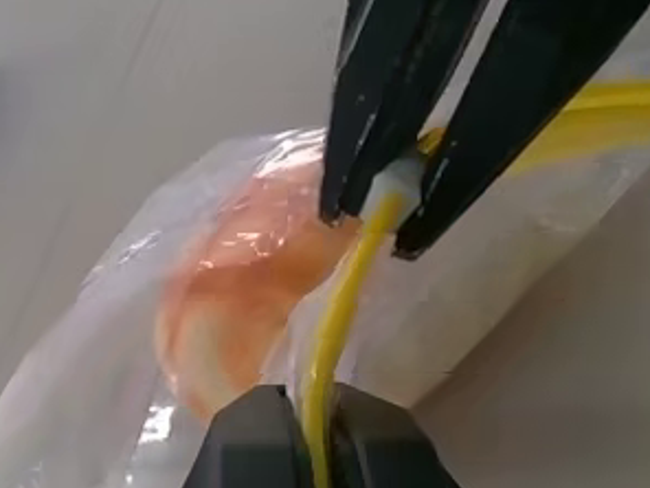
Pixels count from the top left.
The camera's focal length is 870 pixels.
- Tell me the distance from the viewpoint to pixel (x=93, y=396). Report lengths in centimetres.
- Pixel (x=93, y=396) is at a depth of 20.7 cm.
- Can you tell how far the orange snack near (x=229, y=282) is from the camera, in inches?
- Relative to the camera, the orange snack near (x=229, y=282) sits at a depth of 7.2 in.
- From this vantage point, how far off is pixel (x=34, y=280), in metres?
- The distance from the camera to pixel (x=34, y=280) is 0.305 m.
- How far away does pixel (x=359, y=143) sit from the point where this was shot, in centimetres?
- Pixel (x=359, y=143) lies at roughly 11.0 cm from the camera.
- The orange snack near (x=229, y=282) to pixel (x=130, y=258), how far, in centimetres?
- Measured point to point, the orange snack near (x=229, y=282) and pixel (x=130, y=258) are 6.5 cm apart.
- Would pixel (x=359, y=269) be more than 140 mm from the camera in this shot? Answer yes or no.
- no
